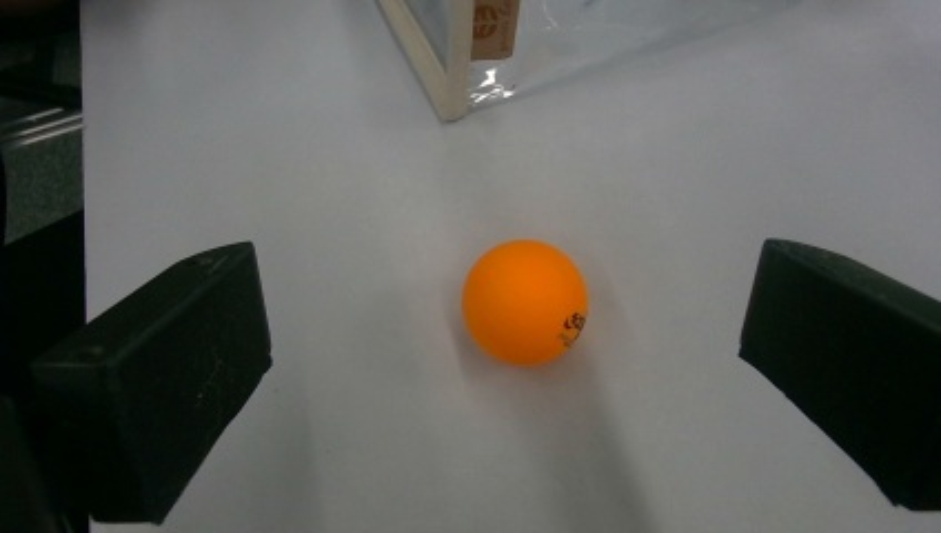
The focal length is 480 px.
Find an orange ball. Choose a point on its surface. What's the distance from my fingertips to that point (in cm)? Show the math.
Where the fingertips would meet: pixel (507, 294), depth ≈ 11.2 cm
Orange ball: pixel (524, 305), depth ≈ 14.0 cm
Ahead = object depth − fingertip depth = 14.0 − 11.2 = 2.8 cm
Right of the fingertips ≈ 0.7 cm
Down from the fingertips ≈ 0.5 cm
Total distance = √(ahead² + right² + down²) = √(2.8² + 0.7² + 0.5²) = 2.9 cm
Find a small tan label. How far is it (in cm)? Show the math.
Position in the image: (500, 38)
Edge pixels: (473, 28), (515, 31)
Span in the image = √((515 − 473)² + (31 − 28)²) = 42 px
Physical span ≈ 1.6 cm
Distance from the camera = focal length × physical span / span in the image = 480 × 1.6 / 42 = 18.3 cm
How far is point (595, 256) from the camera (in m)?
0.181
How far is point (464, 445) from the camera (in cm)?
15.9
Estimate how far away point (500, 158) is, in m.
0.201
